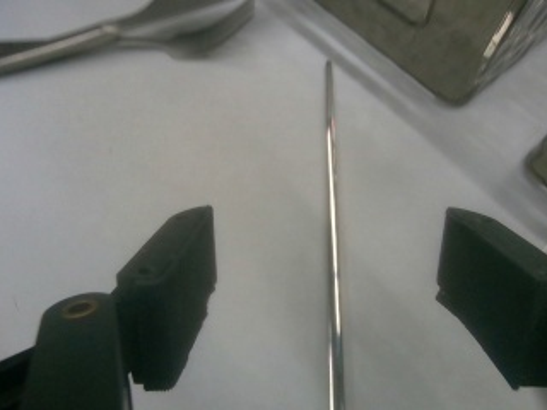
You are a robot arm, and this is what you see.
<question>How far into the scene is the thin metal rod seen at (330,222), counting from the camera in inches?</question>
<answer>6.9</answer>
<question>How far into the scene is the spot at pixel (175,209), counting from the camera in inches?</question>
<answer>7.3</answer>
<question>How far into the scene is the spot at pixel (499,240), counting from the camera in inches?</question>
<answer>3.0</answer>
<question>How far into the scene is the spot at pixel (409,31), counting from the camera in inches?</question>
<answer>7.2</answer>
